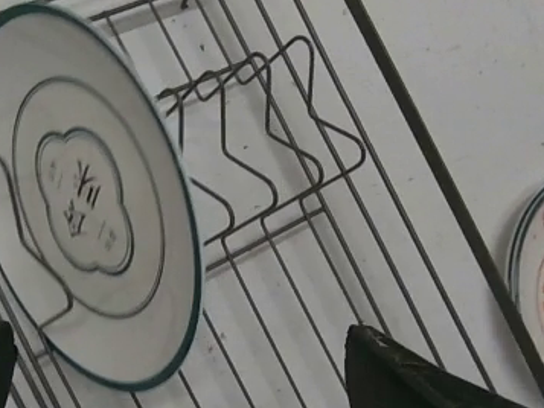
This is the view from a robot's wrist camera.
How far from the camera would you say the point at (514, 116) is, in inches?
20.2 inches
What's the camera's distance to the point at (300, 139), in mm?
433 millimeters
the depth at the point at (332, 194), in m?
0.433 meters
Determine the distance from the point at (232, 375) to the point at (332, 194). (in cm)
14.6 centimeters
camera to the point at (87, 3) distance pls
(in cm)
39.6 centimeters
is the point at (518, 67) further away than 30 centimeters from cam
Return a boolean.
True
